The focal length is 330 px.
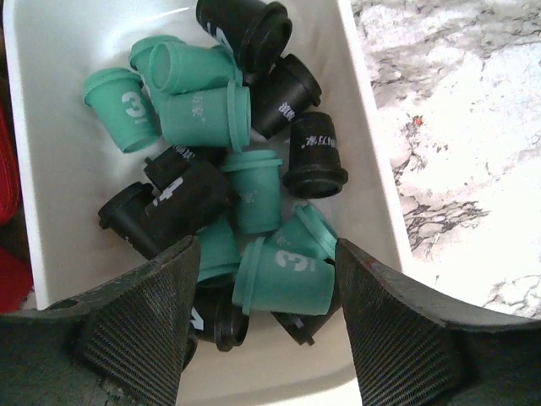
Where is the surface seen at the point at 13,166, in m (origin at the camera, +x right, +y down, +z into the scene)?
(-0.148, -0.022, 0.189)

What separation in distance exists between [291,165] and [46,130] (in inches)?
4.91

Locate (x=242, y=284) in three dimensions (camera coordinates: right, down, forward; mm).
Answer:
(-12, 35, 146)

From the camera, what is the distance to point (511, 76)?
0.686 ft

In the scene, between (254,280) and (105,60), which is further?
(105,60)

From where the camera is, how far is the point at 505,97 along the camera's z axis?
20.8 cm

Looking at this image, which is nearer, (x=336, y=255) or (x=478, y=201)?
(x=336, y=255)

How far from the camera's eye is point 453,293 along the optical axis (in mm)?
197

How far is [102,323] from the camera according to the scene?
0.064m

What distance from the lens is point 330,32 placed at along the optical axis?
168 mm

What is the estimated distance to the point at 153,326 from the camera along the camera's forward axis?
0.091 metres

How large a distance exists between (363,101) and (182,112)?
8.4 cm

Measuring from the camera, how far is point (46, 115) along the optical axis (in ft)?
0.536

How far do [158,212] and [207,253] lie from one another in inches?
1.29

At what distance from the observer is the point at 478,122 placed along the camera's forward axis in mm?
207

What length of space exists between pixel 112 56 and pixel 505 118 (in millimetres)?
255

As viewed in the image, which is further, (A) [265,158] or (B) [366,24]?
(B) [366,24]

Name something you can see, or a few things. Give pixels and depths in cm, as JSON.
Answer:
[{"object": "white storage basket", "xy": [59, 161], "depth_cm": 16.7}]
